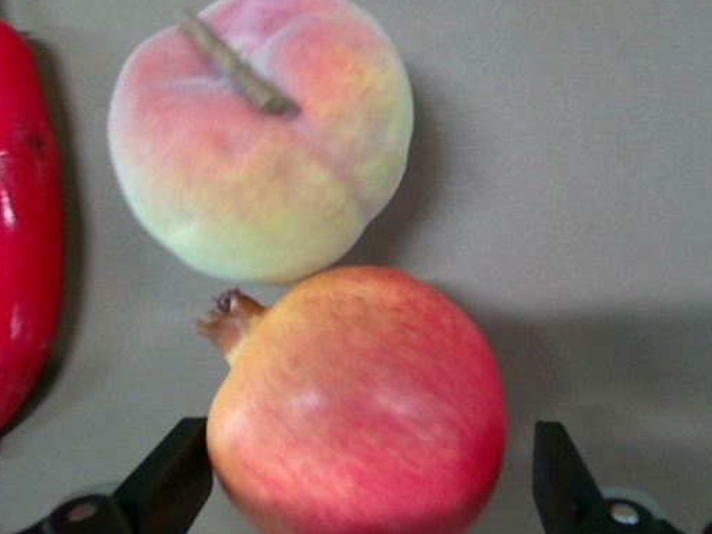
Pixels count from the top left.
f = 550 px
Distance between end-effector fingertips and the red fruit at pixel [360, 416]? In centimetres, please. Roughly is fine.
About 5 cm
